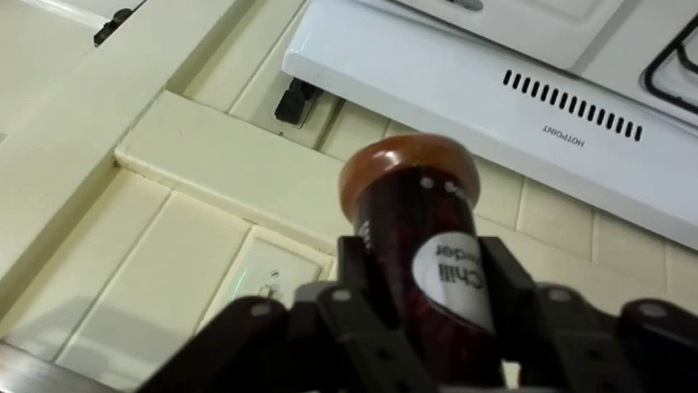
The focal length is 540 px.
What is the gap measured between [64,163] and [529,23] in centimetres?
45.6

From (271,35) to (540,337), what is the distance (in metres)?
0.621

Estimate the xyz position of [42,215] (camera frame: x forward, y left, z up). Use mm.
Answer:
(439, 259, -16)

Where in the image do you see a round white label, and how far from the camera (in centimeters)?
[453, 277], 14.1 centimeters

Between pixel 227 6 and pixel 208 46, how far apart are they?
2.82 inches

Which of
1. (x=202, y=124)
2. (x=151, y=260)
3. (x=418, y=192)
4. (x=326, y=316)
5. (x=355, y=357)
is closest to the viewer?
(x=355, y=357)

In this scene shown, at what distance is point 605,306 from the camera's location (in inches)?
21.32

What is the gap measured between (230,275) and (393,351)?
39.3 cm

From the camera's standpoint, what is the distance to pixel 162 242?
0.474m

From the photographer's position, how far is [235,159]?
528 millimetres

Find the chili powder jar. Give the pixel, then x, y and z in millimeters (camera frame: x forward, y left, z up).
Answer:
(413,288), at (139, -17, -24)

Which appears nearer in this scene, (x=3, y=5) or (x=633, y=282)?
(x=633, y=282)

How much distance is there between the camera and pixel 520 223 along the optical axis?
598 millimetres

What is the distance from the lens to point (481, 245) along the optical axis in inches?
6.28

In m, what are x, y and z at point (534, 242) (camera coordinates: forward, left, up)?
(0.570, -0.192, -0.048)

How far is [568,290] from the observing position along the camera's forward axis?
0.131 m

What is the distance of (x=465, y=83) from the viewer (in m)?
0.580

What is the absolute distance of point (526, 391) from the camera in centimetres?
9.8

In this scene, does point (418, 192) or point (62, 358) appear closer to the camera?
point (418, 192)
